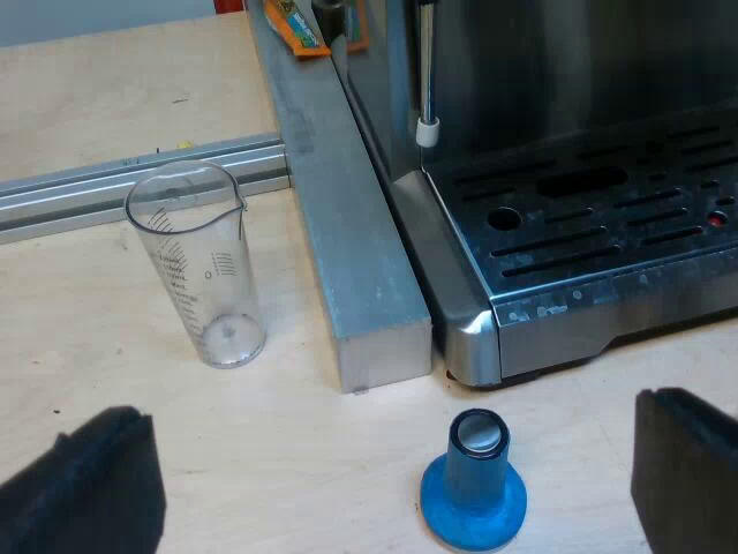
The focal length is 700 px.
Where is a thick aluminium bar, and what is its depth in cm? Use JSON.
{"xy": [340, 232], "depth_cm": 40.0}
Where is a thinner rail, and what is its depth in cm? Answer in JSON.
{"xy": [115, 185], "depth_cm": 47.5}
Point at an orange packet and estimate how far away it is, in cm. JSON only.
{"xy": [294, 29], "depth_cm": 52.8}
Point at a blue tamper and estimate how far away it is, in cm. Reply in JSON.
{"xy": [473, 485], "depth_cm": 30.0}
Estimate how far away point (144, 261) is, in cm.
46.4
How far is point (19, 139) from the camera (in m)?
0.560
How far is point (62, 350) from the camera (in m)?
0.417
